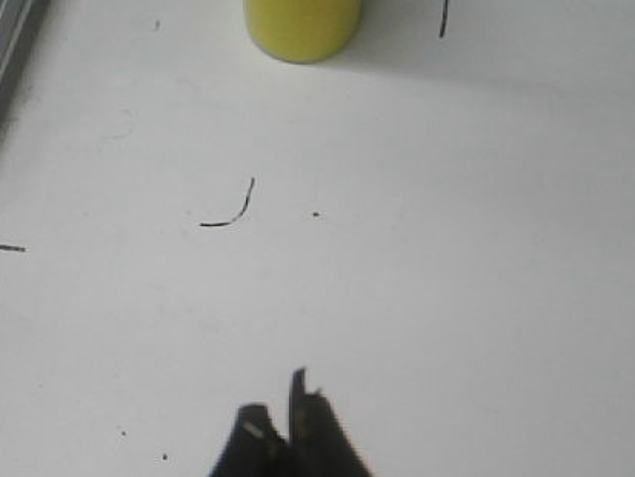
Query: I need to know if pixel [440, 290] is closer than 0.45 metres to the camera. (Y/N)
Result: Y
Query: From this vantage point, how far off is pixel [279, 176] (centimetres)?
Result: around 38.0 centimetres
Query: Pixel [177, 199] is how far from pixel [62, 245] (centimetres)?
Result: around 6.0 centimetres
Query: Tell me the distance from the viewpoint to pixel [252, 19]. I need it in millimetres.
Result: around 391 millimetres
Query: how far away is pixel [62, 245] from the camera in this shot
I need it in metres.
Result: around 0.359 metres
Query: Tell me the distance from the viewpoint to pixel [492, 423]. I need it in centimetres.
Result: around 33.0 centimetres
